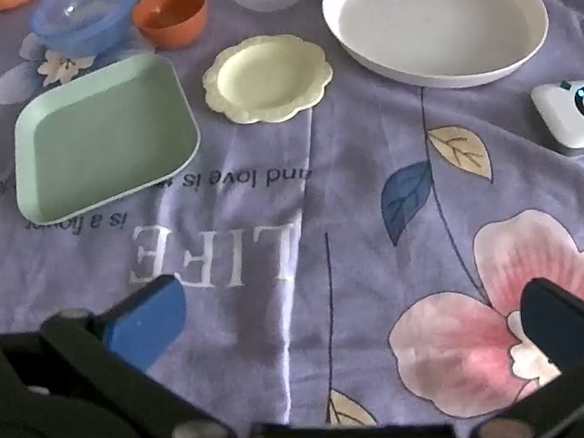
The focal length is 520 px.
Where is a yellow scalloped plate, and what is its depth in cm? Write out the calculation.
Pixel: (267, 77)
Edge pixels: (202, 82), (331, 75)
Apparent span = √((331 - 202)² + (82 - 75)²) = 129 px
True span ≈ 10.0 cm
Depth = focal length · true span / apparent span = 520 · 10.0 / 129 = 40.3 cm
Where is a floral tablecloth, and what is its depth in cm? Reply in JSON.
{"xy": [262, 226], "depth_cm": 31.1}
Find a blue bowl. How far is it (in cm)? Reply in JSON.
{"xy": [85, 12], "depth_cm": 44.4}
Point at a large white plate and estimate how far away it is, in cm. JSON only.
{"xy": [434, 16], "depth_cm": 43.6}
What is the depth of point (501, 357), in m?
0.250
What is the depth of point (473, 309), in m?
0.272
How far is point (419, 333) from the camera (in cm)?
26.5
